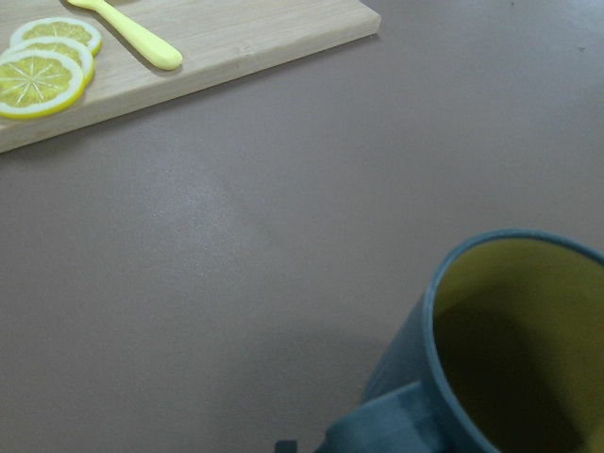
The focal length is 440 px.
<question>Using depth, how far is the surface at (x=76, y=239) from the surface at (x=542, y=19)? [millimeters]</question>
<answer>approx. 507 millimeters</answer>
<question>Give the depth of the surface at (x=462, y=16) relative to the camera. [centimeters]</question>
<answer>approx. 45.1 centimeters</answer>
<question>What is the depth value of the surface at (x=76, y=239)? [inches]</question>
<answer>approx. 9.1 inches</answer>
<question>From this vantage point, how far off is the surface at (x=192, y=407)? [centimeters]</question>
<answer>approx. 18.9 centimeters</answer>
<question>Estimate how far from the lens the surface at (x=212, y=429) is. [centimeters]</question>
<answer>approx. 18.5 centimeters</answer>
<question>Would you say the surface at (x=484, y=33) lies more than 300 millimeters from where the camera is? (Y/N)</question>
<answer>Y</answer>
